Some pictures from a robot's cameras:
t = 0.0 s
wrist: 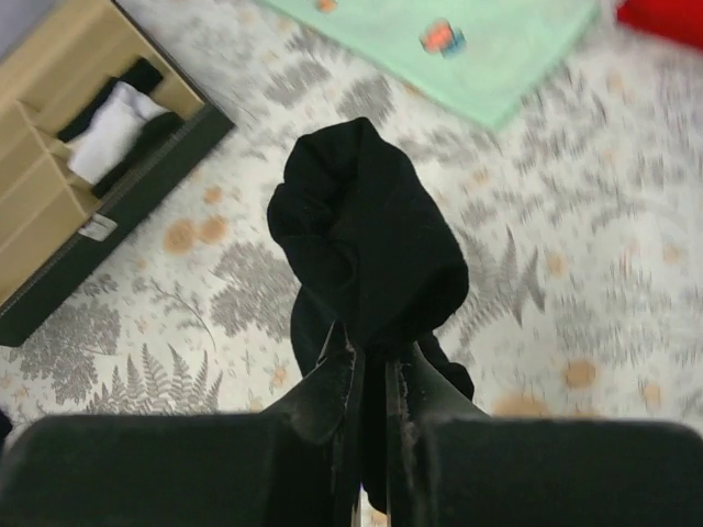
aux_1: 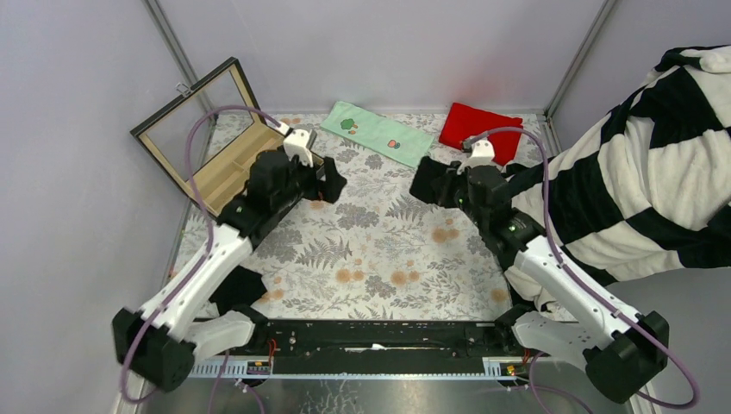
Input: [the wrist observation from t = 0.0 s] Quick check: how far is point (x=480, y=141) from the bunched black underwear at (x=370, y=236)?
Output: 31.4 cm
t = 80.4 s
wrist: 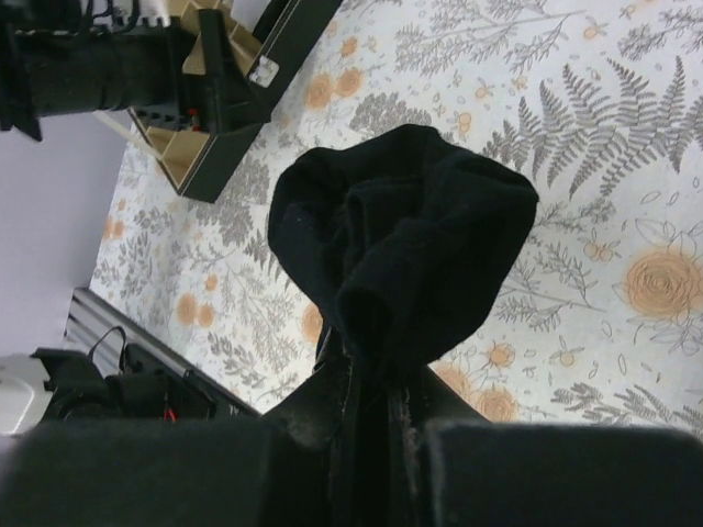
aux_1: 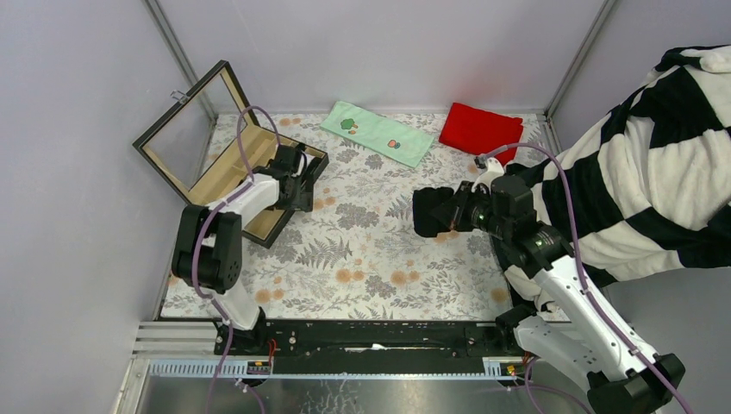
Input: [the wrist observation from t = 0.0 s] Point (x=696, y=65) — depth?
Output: 35.3 cm
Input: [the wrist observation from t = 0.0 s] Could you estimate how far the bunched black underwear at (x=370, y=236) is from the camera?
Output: 12.3 cm
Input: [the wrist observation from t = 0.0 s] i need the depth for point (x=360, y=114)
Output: 45.6 cm
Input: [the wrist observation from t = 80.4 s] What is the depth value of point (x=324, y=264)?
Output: 11.2 cm
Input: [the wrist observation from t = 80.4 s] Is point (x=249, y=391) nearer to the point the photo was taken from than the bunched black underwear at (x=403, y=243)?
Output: no
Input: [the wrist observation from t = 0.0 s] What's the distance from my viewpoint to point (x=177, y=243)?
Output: 49.1 cm
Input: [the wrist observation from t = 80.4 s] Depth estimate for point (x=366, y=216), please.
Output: 11.1 cm
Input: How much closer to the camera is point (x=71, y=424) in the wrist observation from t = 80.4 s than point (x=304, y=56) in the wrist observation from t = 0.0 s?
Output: 47.0 cm
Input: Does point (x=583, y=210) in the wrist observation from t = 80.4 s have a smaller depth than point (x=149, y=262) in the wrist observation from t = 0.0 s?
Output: yes
